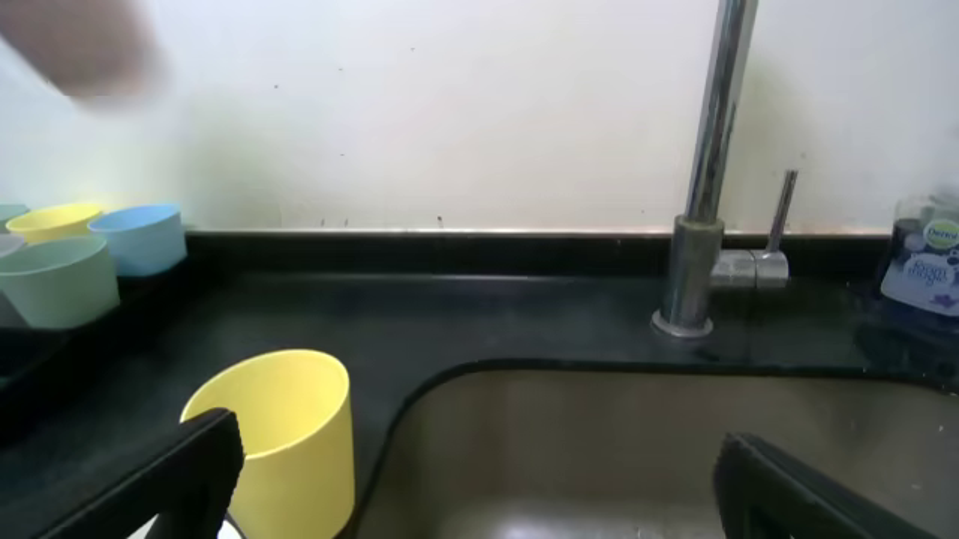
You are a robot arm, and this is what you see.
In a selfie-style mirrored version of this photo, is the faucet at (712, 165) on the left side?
yes
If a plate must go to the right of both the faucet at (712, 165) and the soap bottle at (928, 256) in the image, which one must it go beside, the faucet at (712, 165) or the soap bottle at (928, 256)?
the soap bottle
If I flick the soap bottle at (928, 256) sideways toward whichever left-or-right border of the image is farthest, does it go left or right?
left
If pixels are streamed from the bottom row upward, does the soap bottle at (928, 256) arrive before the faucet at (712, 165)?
yes
